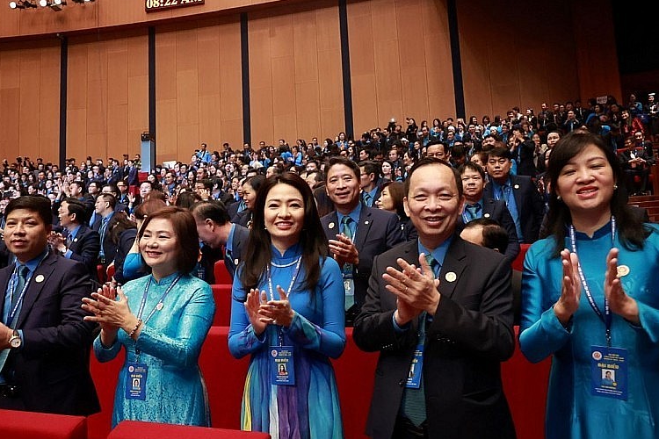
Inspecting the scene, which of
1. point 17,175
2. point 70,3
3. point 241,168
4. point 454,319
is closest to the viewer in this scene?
point 454,319

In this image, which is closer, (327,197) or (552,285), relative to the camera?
(552,285)

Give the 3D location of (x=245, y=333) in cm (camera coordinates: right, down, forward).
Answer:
(-24, 32, 140)

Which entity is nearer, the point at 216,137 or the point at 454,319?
the point at 454,319

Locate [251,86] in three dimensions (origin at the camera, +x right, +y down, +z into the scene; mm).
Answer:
(-2055, -3511, 13102)

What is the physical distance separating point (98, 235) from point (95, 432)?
2418 millimetres

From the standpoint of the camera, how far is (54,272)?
1.70 meters

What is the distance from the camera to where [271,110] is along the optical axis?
42.7 ft

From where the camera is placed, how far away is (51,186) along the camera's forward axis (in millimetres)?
10006

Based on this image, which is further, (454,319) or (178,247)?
(178,247)

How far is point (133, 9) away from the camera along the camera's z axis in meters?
13.1

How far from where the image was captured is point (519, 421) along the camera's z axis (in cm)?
177

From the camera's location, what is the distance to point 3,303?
1.68m

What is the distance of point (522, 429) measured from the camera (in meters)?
1.77

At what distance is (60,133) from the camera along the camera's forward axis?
45.1 ft

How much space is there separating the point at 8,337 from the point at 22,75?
15202 millimetres

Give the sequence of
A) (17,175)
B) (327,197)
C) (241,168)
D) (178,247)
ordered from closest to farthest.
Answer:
(178,247)
(327,197)
(241,168)
(17,175)

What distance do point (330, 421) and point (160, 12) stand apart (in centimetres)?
1383

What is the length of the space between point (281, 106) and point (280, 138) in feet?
2.82

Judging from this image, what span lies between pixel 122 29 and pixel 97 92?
1880 mm

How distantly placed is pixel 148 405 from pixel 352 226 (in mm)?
1341

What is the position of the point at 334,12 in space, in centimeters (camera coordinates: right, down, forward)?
(12, -518, 1249)

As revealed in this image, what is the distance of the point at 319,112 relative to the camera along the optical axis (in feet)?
41.8
